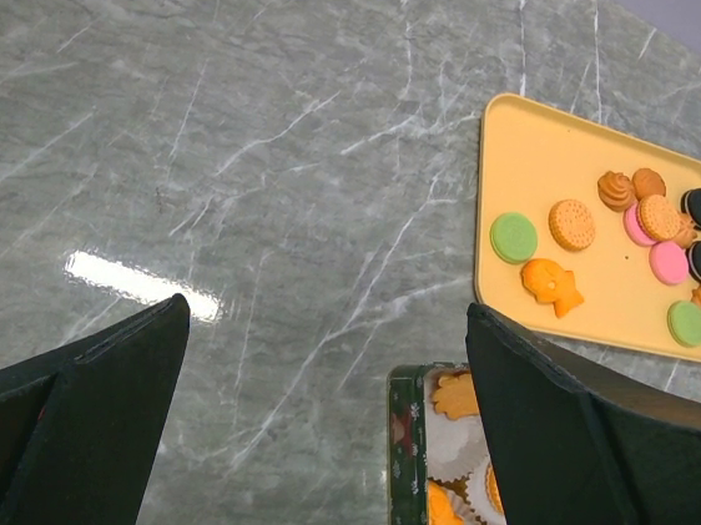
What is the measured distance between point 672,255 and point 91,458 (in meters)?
0.55

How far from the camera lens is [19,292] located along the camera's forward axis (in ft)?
0.98

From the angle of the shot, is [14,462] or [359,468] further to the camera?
[359,468]

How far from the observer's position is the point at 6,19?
0.33 metres

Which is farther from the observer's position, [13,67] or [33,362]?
[13,67]

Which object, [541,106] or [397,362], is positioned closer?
[397,362]

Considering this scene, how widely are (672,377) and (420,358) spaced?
0.27 meters

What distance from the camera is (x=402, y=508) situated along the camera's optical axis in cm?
33.0

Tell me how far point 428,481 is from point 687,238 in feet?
1.24

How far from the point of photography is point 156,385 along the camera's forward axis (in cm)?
12.6

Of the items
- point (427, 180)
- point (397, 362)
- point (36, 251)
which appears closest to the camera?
point (36, 251)

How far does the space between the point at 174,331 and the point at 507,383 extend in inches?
3.54

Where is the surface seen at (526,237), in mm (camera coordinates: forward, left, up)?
(431, -156, 22)

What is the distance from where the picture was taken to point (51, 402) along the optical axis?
81 mm

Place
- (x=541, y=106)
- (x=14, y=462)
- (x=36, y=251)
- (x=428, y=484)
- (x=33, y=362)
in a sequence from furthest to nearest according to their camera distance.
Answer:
(x=541, y=106) > (x=428, y=484) > (x=36, y=251) > (x=33, y=362) > (x=14, y=462)

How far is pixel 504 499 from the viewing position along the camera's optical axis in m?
0.12

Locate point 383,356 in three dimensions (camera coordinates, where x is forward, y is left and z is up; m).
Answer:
(0.372, -0.025, -0.071)

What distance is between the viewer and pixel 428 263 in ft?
1.32

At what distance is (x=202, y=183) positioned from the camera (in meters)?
0.35

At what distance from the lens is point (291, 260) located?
364 millimetres

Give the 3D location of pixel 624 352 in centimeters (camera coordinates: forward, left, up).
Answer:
(45.3, -25.4, -8.3)

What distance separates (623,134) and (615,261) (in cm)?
13.8

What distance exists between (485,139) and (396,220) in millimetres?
122
